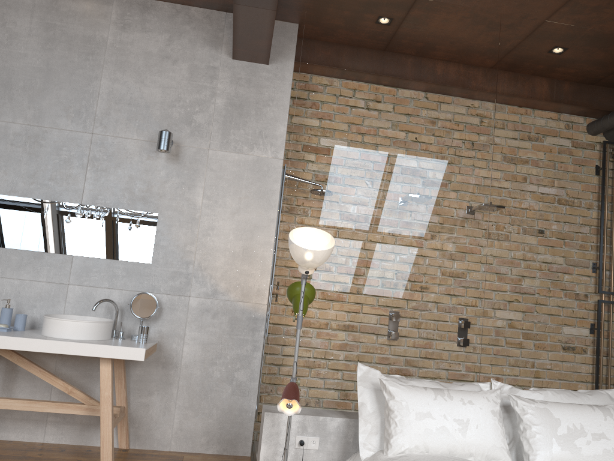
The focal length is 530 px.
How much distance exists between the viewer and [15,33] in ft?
13.1

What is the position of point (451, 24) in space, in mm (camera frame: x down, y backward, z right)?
(-1463, -3789, 1032)

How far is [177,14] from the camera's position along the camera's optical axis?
164 inches

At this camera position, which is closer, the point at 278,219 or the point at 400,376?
the point at 400,376

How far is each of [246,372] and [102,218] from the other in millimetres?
1556

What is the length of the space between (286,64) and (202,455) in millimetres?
3019

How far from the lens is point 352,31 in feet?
12.1

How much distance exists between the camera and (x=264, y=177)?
4.13m

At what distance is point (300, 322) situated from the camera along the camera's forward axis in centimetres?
304

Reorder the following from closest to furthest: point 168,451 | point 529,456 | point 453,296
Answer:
point 529,456 < point 453,296 < point 168,451

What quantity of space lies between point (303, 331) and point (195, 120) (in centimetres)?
185

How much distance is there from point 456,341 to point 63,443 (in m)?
2.81

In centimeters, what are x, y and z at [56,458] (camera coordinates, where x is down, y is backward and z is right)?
(146, -342, -161)

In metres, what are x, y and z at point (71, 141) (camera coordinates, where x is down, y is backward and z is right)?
(-0.66, -3.96, -1.76)

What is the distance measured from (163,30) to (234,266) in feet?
6.30

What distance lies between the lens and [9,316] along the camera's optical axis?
3598 mm

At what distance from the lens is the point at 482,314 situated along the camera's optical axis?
358 centimetres

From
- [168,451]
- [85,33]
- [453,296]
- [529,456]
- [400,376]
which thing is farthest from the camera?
[85,33]

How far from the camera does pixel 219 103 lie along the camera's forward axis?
13.6 ft

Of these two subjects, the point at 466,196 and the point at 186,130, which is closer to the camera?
the point at 466,196

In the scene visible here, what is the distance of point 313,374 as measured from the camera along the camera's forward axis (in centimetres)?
338

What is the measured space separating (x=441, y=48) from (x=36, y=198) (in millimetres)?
3106

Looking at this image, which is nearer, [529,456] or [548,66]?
[529,456]
